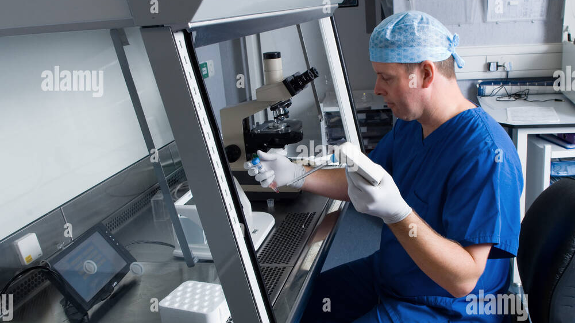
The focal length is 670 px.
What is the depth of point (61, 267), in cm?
158.7
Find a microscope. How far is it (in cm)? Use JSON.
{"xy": [267, 129], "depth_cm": 213.7}
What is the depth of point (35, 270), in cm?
167.9
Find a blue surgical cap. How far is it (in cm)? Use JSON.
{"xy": [412, 40], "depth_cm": 172.9}
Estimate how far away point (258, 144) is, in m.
2.125
